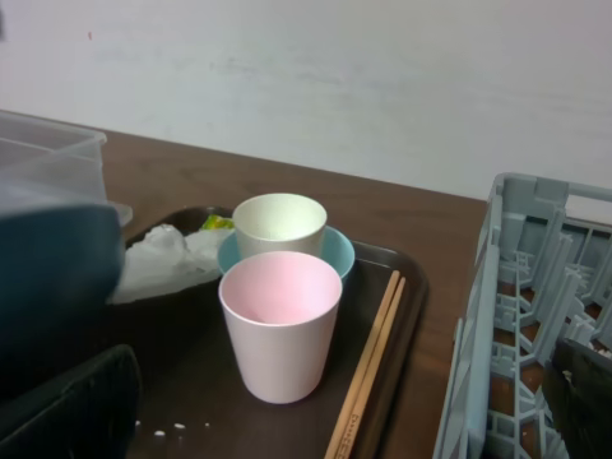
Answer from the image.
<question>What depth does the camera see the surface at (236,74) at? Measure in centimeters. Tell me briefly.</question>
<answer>The surface at (236,74) sits about 65.6 cm away.</answer>
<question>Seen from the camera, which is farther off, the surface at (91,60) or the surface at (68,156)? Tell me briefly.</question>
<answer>The surface at (91,60) is farther.</answer>
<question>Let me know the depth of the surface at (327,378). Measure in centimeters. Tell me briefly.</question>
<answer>Close to 30.4 cm.</answer>
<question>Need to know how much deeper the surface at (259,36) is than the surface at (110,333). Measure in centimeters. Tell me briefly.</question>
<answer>It's 27.1 cm deeper.</answer>
